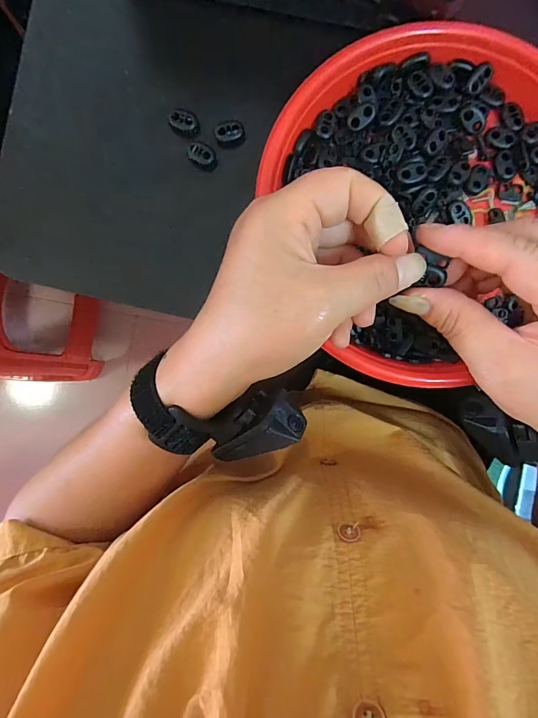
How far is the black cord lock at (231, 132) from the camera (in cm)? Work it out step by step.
Edges: (214, 134), (245, 134)
Actual size: about 2.3 cm
Size in pixels = 245 - 214 = 31 px
Focal length: about 370 px
Distance from the camera = focal length * actual size / size in pixels = 370 * 2.3 / 31 = 27.5 cm
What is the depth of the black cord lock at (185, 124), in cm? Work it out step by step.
Edges: (168, 123), (199, 123)
Actual size: about 2.3 cm
Size in pixels = 199 - 168 = 31 px
Distance from the camera = focal length * actual size / size in pixels = 370 * 2.3 / 31 = 27.5 cm
